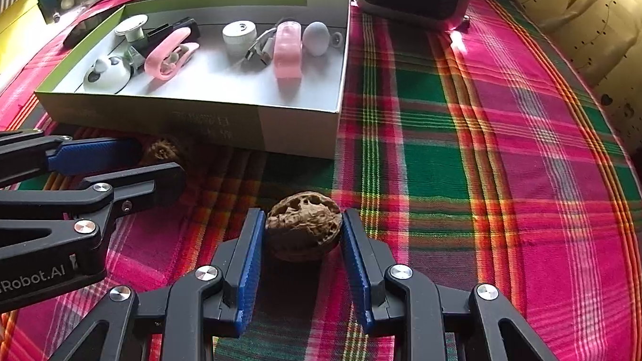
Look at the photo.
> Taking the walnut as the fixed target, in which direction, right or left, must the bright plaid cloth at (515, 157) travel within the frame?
left
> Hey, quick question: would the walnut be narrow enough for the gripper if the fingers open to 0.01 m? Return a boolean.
False
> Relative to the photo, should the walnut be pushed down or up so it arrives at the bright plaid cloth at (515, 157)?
up
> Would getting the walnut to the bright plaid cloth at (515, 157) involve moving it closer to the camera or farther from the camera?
farther
